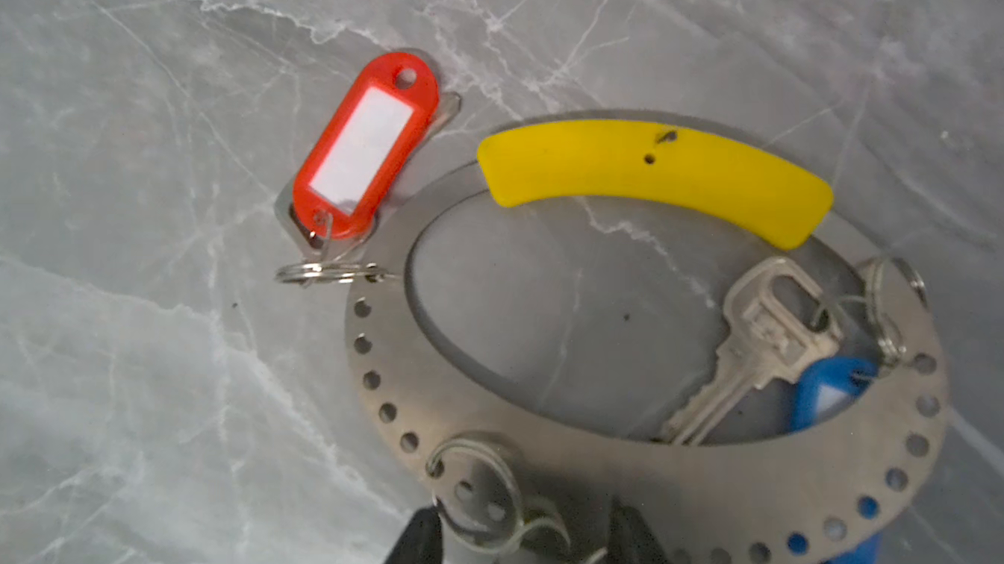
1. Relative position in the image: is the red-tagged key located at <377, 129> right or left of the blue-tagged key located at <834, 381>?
Left
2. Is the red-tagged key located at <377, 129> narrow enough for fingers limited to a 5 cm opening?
Yes
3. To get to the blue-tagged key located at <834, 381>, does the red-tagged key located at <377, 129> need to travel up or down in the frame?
Down
